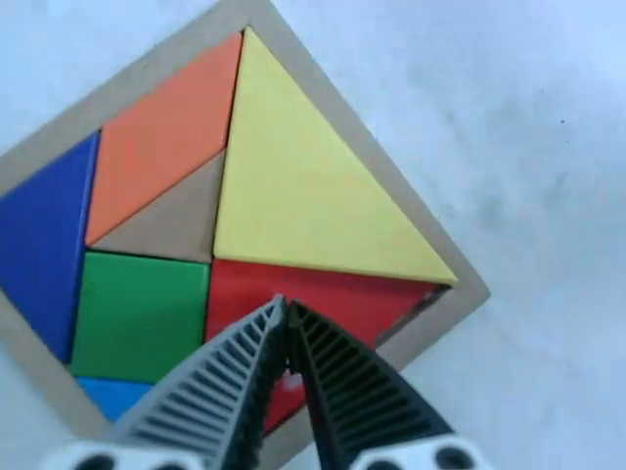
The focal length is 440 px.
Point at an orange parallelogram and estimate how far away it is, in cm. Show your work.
Position in the image: (161, 137)
Opposite edges: (137, 102), (189, 174)
Size in the image = √((189 - 137)² + (174 - 102)²) = 89 px
True size ≈ 2.5 cm
Distance = focal length × true size / size in the image = 440 × 2.5 / 89 = 12.4 cm
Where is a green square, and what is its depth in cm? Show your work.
Position in the image: (137, 314)
Opposite edges: (78, 311), (204, 327)
Size in the image = √((204 - 78)² + (327 - 311)²) = 127 px
True size ≈ 3.6 cm
Distance = focal length × true size / size in the image = 440 × 3.6 / 127 = 12.5 cm
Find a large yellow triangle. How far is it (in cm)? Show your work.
Position in the image: (303, 187)
Opposite edges: (228, 259), (354, 153)
Size in the image = √((354 - 228)² + (259 - 153)²) = 165 px
True size ≈ 4.7 cm
Distance = focal length × true size / size in the image = 440 × 4.7 / 165 = 12.5 cm
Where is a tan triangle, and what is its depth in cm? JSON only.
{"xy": [167, 222], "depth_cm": 12.7}
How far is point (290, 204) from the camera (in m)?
0.129
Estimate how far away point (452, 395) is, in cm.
13.6
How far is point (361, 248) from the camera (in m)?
0.130
